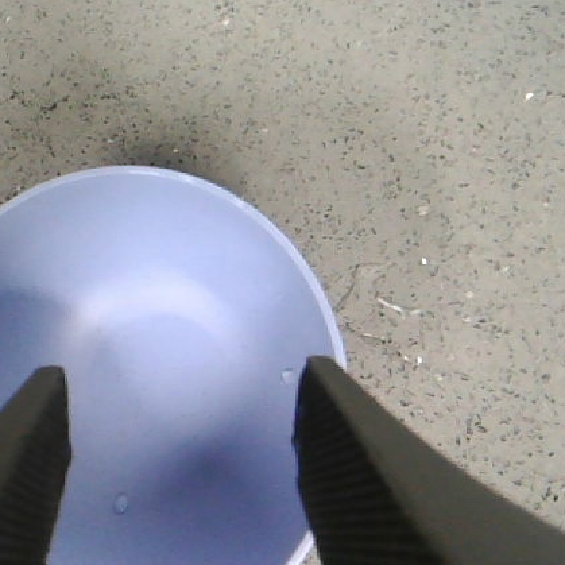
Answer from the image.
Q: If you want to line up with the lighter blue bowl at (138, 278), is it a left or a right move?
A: left
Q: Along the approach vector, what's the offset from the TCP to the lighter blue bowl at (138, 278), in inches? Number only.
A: 6.5
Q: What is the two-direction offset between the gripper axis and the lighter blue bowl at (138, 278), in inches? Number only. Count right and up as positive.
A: -0.8, -2.0
